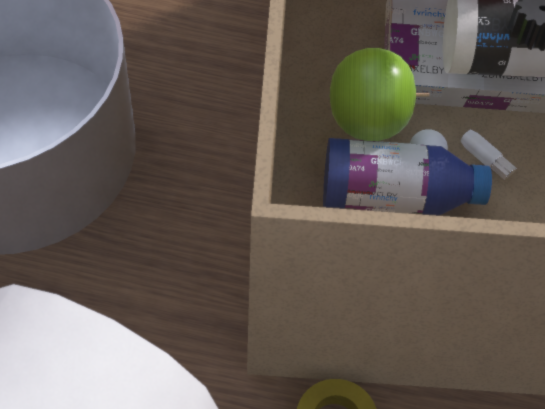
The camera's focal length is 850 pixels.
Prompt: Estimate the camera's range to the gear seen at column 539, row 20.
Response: 59.1 cm

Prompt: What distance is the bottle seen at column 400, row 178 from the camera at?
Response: 61.8 cm

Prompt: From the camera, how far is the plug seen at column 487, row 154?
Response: 67.9 cm

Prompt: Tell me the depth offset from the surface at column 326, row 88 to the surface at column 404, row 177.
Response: -10.7 cm

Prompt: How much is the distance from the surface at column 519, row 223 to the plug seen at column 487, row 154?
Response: 27.8 cm

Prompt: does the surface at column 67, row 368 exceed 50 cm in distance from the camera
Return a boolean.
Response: False

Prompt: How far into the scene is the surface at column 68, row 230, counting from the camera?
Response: 64.0 cm

